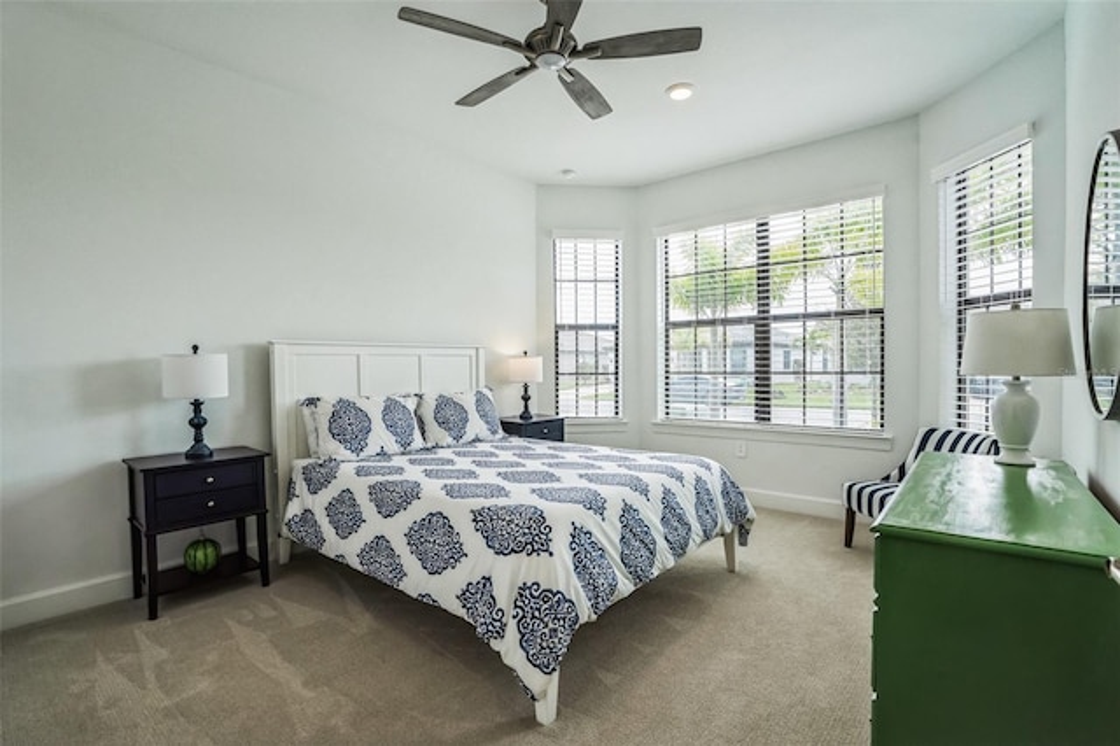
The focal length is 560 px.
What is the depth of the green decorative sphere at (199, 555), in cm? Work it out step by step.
Endpoints: (182, 555), (221, 555)
True span ≈ 20.3 cm
Apparent span = 221 - 182 = 39 px
Depth = focal length * true span / apparent span = 560 * 20.3 / 39 = 291.5 cm
